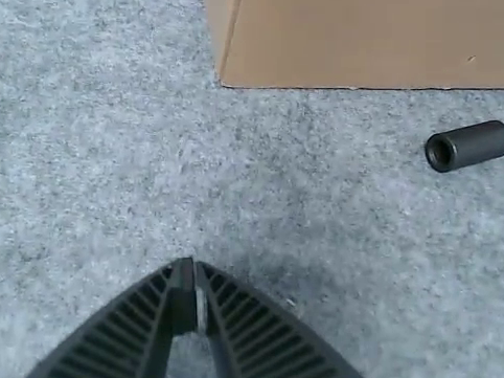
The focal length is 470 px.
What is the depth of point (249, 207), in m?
0.197
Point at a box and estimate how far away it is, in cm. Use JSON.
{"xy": [391, 18], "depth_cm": 19.6}
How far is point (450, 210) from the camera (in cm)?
21.1
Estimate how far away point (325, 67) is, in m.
0.217
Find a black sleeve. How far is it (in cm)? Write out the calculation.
Location: (466, 145)
Opposite edges: (463, 127), (473, 163)
Size in the image = sqrt((473 - 463)^2 + (163 - 127)^2) = 37 px
True size: about 1.7 cm
Distance = focal length * true size / size in the image = 470 * 1.7 / 37 = 21.6 cm
